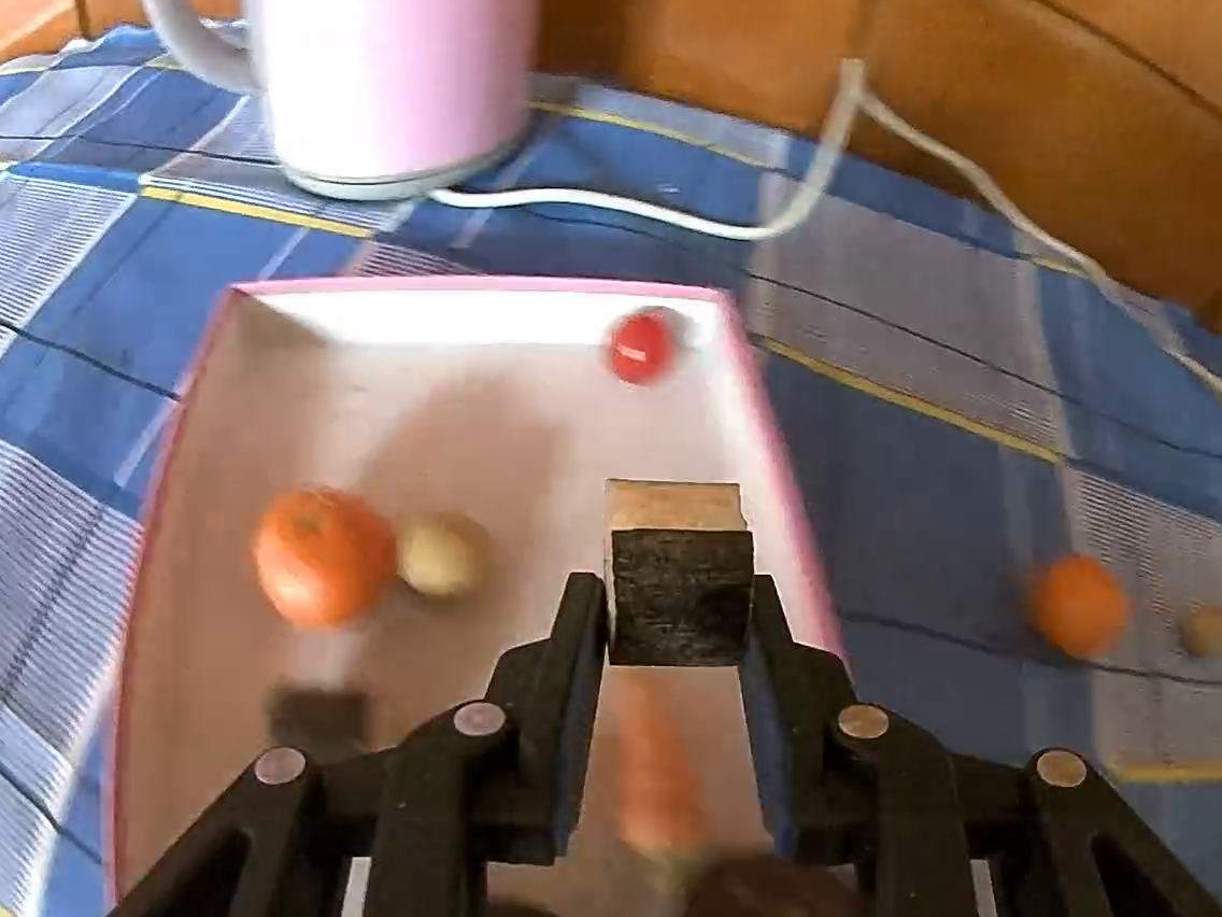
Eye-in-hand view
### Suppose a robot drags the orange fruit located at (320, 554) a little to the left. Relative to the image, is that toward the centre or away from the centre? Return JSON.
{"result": "away from the centre"}

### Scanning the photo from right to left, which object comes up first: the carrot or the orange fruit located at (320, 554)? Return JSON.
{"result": "the carrot"}

